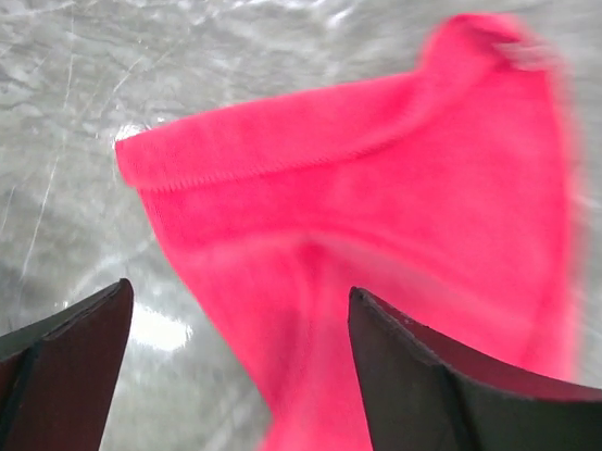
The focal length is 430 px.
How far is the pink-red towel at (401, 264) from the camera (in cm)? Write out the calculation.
True size ≈ 26.2 cm
Edges: (218, 330), (577, 201)
Size in the image = √((577 - 218)² + (330 - 201)²) = 381 px
Distance from the camera = focal length × true size / size in the image = 430 × 26.2 / 381 = 29.6 cm
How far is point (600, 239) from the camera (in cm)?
29.0
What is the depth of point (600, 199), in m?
0.288
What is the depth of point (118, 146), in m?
0.282
